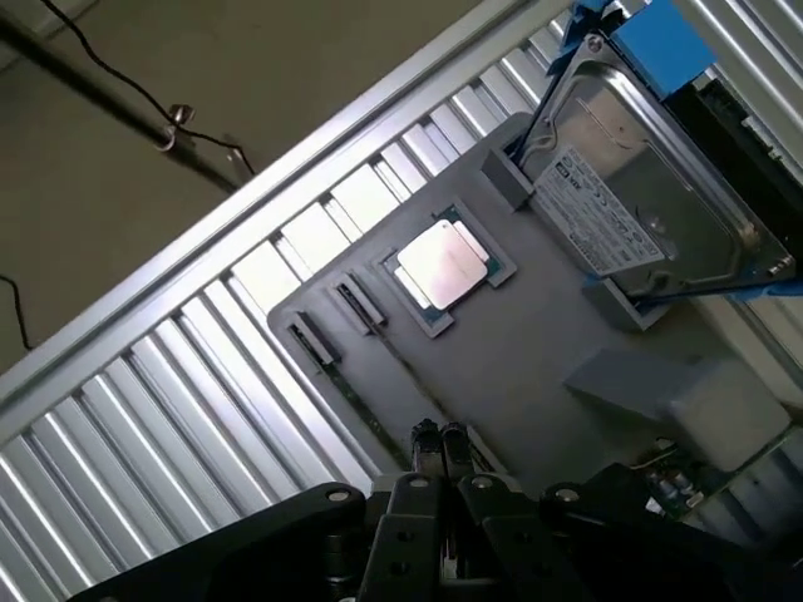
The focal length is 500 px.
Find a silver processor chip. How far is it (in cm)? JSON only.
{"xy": [443, 264], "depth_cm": 28.2}
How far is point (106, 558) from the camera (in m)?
0.304
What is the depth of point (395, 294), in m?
0.292
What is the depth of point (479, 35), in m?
0.314
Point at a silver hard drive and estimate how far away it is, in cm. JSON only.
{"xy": [646, 188], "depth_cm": 17.6}
